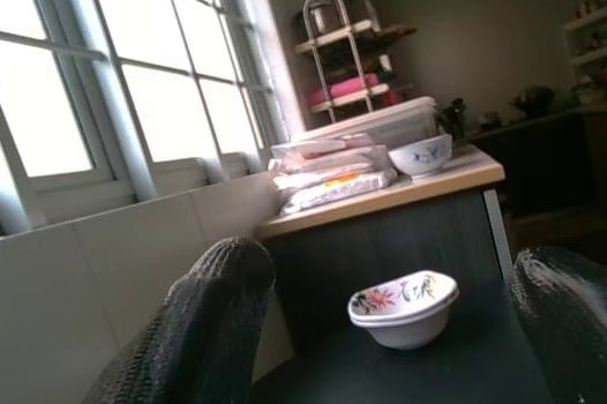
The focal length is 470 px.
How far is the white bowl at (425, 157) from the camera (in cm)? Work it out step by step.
Real size ≈ 10.3 cm
Endpoints: (396, 167), (451, 149)
Apparent size = √((451 − 396)² + (167 − 149)²) = 58 px
Distance from the camera = focal length × real size / apparent size = 470 × 10.3 / 58 = 83.5 cm
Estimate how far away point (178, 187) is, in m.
0.779
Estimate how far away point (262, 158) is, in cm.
105.1
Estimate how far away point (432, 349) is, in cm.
55.2
